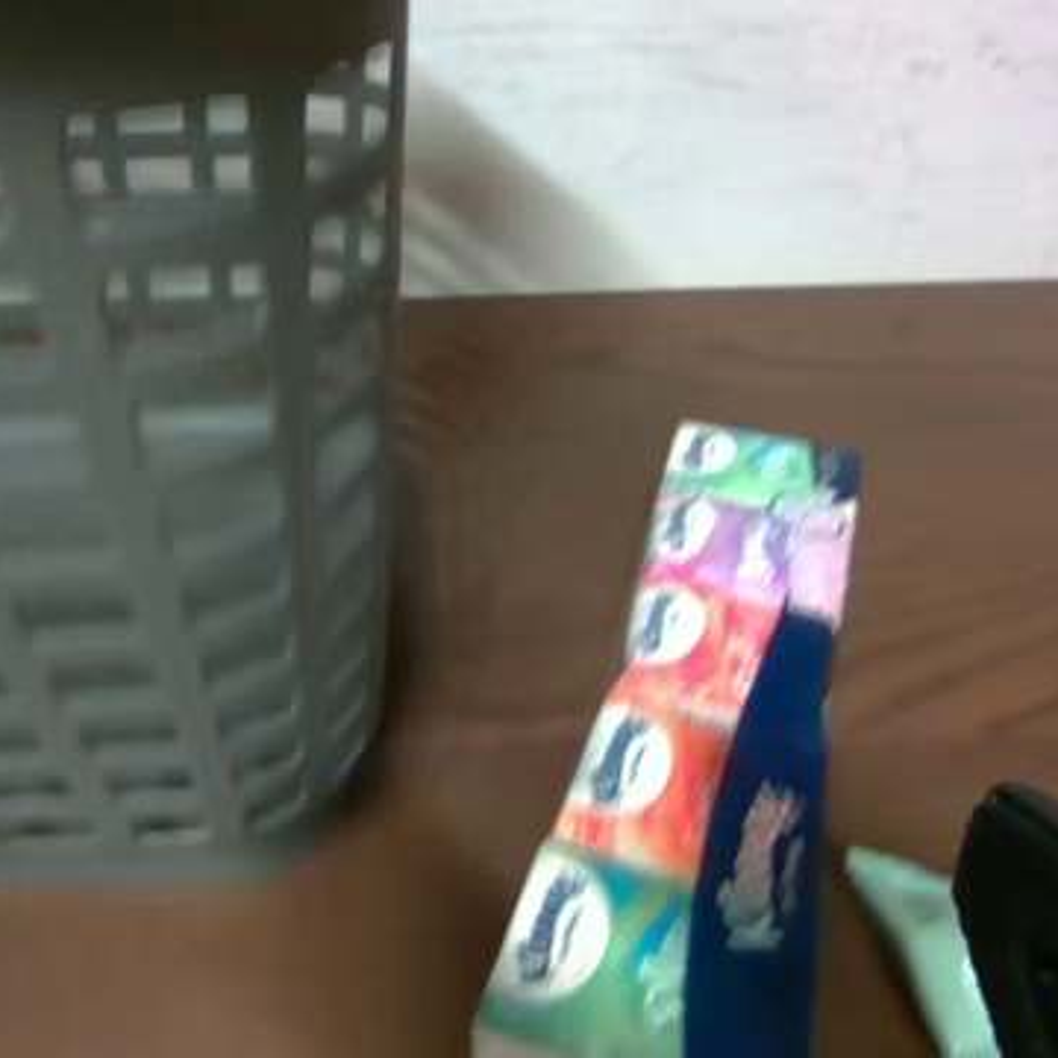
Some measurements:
In this photo, with respect to the pale green packet at 903,891, does the red packet at 636,812 appear left or right?
Answer: Left
Is the red packet at 636,812 wider than 3.2 inches in width? True or false?
Answer: False
